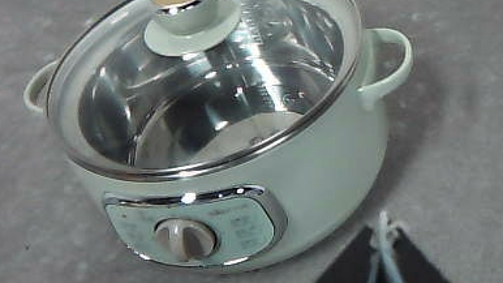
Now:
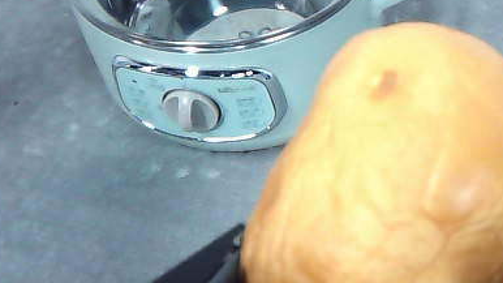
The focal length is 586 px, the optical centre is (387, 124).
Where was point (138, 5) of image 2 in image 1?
[136, 137]
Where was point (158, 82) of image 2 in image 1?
[147, 214]
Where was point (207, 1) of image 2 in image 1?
[207, 118]
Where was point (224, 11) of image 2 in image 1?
[225, 124]
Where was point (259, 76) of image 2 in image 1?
[251, 192]
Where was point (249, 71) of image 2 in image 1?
[240, 188]
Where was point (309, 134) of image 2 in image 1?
moved
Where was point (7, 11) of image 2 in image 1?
[20, 154]
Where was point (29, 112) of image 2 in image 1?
[39, 256]
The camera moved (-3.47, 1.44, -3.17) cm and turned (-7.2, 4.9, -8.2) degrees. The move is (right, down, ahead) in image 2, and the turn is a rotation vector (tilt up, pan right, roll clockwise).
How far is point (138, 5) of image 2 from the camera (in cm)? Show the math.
Same point in image 1: (136, 137)
Lens distortion: small
With the camera's turn undone = (136, 137) rotated by (7.2, -4.9, 8.2) degrees = (78, 21)
Parallax in x = 78 - 138 = -60 px
Pixels from centre = 78 - 387 = -309 px
Depth = (focal length * move right - pixels from centre * move ahead) / parallax = (586 * (-3.47) - (-309) * (-3.17)) / (-60) = (-2033.42 - 979.53) / (-60) = -3012.95 / (-60) = 50.2 cm
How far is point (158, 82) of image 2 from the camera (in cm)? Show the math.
Same point in image 1: (147, 214)
Lens distortion: small
With the camera's turn undone = (147, 214) rotated by (7.2, -4.9, 8.2) degrees = (83, 102)
Parallax in x = 83 - 158 = -75 px
Pixels from centre = 83 - 387 = -304 px
Depth = (focal length * move right - pixels from centre * move ahead) / parallax = (586 * (-3.47) - (-304) * (-3.17)) / (-75) = (-2033.42 - 963.68) / (-75) = -2997.1 / (-75) = 40.0 cm
